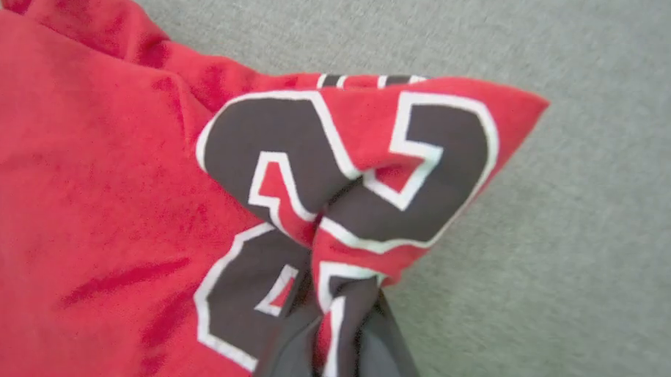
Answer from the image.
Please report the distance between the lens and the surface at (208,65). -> Around 141 mm.
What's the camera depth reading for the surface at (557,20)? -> Around 148 mm.
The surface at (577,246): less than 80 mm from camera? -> No.
